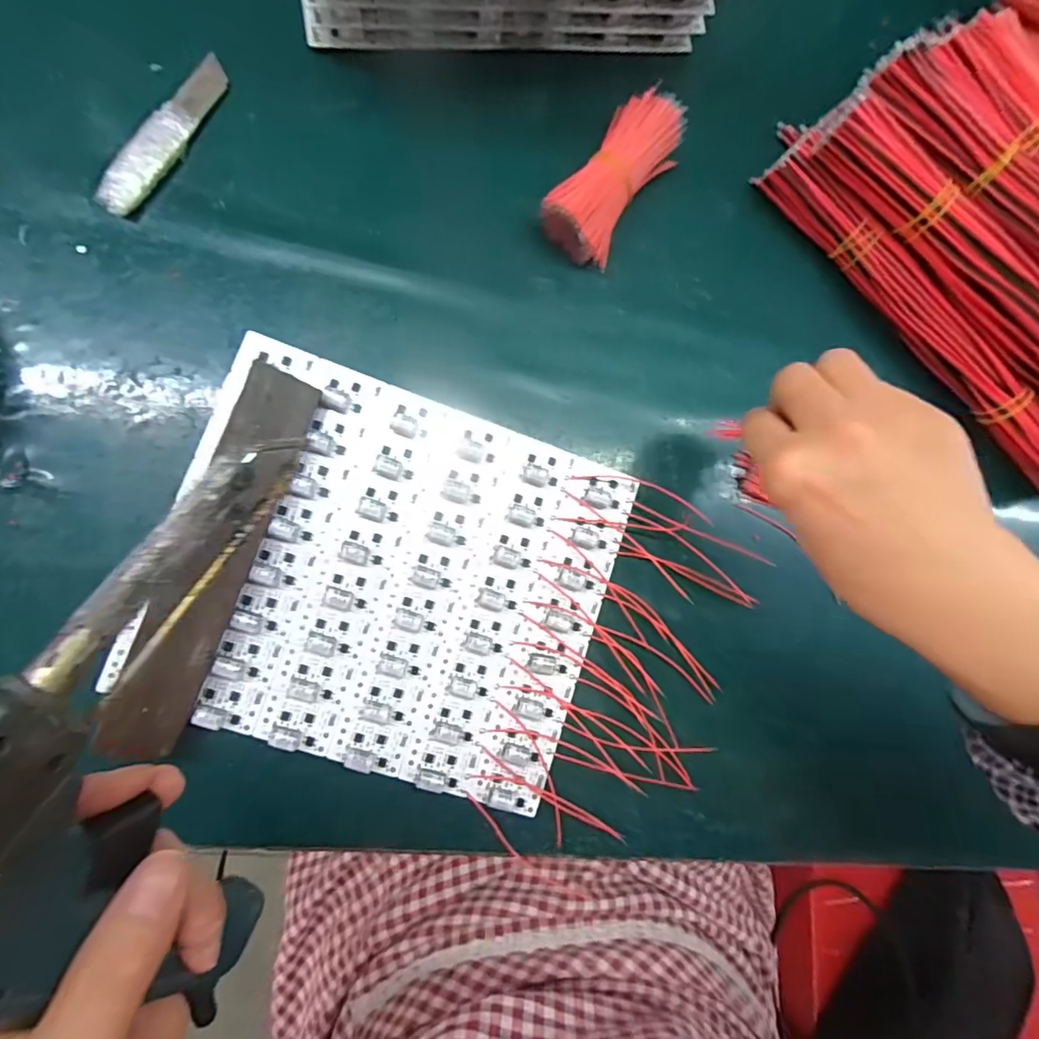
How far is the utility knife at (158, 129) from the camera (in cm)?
29.5
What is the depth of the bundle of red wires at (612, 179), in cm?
32.4
